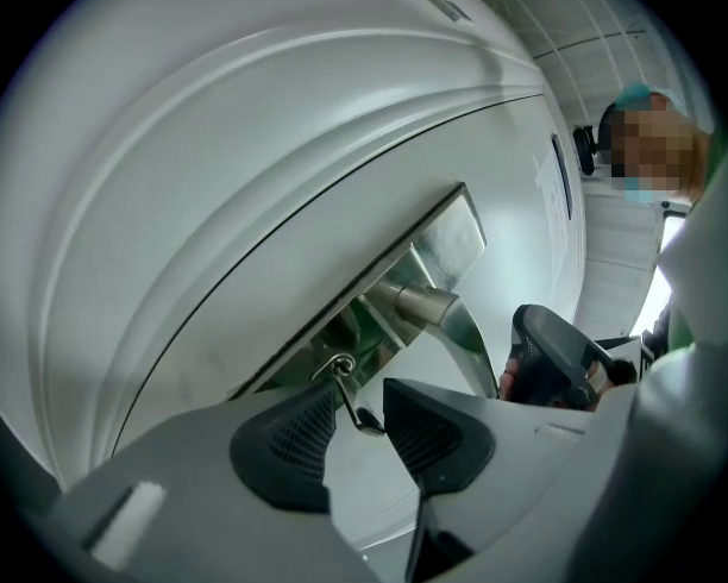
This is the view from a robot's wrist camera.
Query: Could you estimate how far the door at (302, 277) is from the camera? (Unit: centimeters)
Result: 13 cm
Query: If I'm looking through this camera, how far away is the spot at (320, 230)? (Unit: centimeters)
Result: 13 cm
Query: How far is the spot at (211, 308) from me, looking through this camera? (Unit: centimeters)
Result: 11 cm
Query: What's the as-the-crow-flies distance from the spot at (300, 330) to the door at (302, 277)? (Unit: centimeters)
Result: 4 cm
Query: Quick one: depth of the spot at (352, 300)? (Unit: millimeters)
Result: 126 mm
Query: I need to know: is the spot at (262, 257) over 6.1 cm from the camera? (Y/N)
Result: Y
